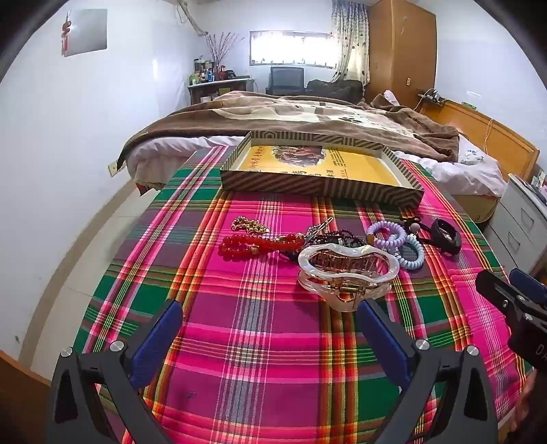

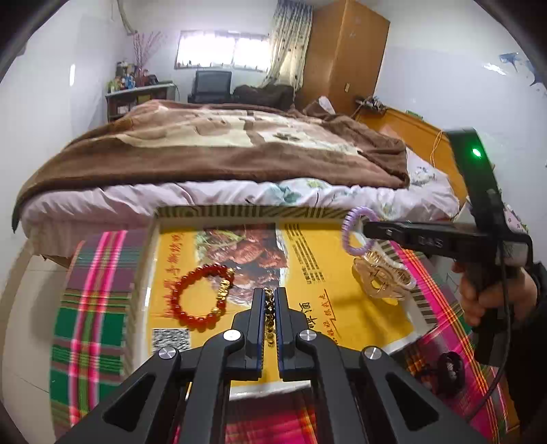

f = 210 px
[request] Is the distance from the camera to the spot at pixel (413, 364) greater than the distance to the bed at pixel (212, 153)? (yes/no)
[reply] No
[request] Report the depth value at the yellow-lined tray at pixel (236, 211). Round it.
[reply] Roughly 29cm
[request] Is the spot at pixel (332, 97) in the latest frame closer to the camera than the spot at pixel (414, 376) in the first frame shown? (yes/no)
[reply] No
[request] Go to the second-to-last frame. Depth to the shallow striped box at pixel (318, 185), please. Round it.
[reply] Roughly 28cm
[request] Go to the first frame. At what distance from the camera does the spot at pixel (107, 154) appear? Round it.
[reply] Roughly 102cm
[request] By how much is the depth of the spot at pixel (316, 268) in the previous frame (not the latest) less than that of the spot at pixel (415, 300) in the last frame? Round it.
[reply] 5cm
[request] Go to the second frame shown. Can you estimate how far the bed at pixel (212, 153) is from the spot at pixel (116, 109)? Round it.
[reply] Roughly 200cm
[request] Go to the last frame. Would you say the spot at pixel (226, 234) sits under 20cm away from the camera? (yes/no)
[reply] No
